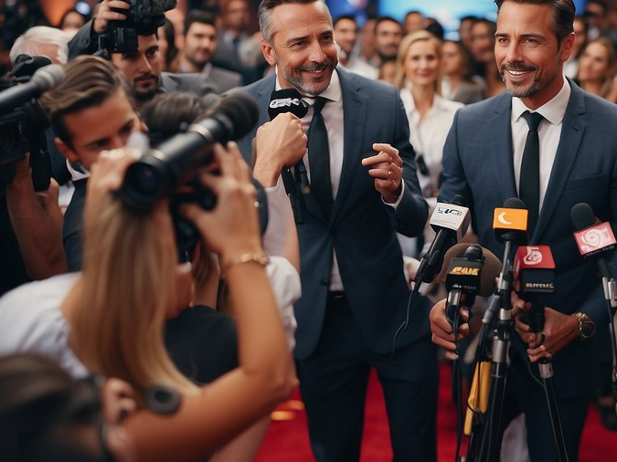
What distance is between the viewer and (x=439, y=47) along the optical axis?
5054 mm

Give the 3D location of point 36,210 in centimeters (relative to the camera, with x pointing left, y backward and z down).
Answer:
(68, -250, -5)

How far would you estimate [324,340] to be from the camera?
2.83m

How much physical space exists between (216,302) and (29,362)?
71 centimetres

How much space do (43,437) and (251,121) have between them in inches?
25.3

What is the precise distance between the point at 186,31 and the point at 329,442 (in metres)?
3.81

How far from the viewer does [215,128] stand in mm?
1414

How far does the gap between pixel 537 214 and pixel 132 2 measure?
4.21 feet

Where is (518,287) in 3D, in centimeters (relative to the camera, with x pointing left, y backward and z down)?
(-48, -216, 13)

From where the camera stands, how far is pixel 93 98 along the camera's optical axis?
1978mm

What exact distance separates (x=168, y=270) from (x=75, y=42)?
178 cm

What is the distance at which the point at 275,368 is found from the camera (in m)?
1.38

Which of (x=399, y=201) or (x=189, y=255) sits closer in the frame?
(x=189, y=255)

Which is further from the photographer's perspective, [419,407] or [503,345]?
[419,407]

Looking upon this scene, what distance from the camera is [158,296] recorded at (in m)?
1.40

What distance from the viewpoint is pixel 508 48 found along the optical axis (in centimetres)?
263

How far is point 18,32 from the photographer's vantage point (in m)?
6.70

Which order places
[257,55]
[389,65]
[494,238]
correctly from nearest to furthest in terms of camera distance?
[494,238], [389,65], [257,55]

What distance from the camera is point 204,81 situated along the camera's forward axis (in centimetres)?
386

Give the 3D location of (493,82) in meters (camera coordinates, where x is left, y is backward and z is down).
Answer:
(-1.27, -6.50, -1.03)

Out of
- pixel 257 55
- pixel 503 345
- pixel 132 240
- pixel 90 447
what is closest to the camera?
pixel 90 447

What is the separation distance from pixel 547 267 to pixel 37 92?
1.16 m

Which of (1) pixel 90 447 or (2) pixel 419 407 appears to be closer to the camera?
(1) pixel 90 447
